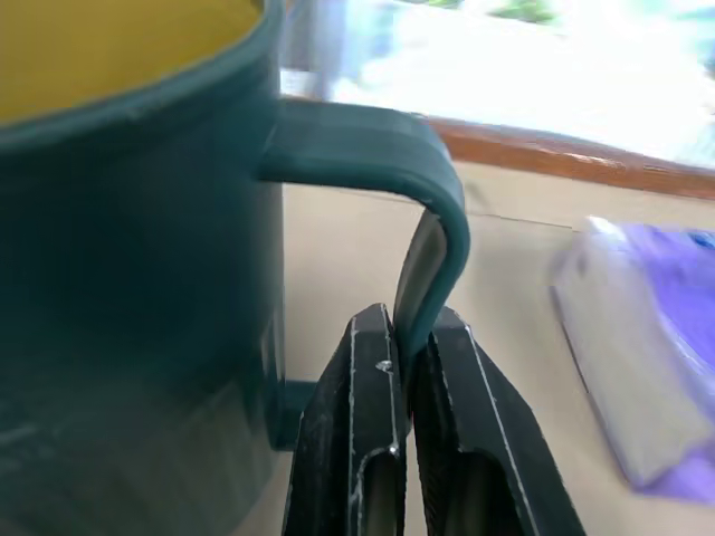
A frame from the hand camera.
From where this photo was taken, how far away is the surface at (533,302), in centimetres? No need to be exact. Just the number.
20
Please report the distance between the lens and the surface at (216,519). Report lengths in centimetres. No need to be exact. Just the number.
10
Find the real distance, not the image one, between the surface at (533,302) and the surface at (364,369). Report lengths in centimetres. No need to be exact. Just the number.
15
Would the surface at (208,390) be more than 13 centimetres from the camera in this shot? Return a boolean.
false
